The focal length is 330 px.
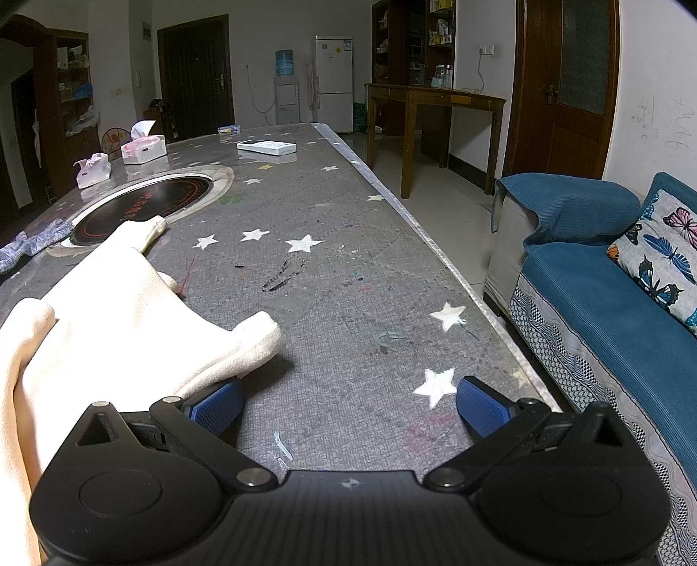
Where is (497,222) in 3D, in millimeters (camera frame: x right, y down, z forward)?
(539, -225, 1095)

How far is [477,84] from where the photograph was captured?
2.144m

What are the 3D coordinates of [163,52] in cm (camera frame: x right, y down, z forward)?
(-262.9, -335.6, 325.5)

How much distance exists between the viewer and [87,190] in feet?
1.802

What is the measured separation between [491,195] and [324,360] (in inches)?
101.99

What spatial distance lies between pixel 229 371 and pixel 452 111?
10.382ft

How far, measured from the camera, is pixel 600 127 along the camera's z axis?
1.271 metres

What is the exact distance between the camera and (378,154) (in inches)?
129.39

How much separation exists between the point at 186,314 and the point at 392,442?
135 mm

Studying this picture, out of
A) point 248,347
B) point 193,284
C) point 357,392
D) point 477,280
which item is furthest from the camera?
point 477,280

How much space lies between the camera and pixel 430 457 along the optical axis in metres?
0.125

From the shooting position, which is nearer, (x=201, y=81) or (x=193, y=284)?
(x=193, y=284)

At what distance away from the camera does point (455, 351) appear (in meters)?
0.177

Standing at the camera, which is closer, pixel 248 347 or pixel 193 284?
pixel 248 347

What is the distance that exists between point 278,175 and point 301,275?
27.2 centimetres

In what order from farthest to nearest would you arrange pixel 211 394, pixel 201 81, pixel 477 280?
1. pixel 201 81
2. pixel 477 280
3. pixel 211 394

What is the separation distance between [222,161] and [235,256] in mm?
394

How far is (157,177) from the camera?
0.533 meters

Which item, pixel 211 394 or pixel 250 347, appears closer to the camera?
pixel 211 394

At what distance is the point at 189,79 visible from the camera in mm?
3651

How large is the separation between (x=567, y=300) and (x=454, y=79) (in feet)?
7.804

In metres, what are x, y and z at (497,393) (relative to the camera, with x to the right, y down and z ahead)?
(0.055, 0.040, 0.106)

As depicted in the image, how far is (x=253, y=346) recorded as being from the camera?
0.128 metres
